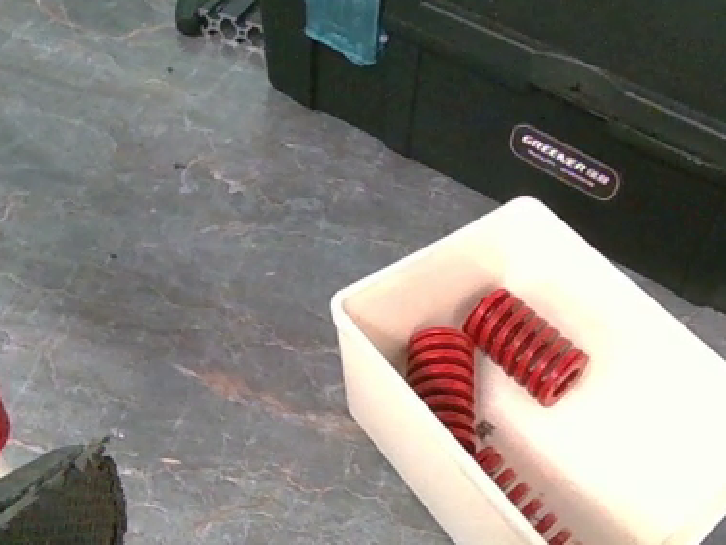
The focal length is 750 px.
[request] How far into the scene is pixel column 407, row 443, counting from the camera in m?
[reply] 0.281 metres
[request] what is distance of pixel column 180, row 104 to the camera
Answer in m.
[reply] 0.452 metres
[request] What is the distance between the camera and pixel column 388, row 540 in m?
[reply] 0.296 metres
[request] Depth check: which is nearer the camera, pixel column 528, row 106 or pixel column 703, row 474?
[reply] pixel column 703, row 474
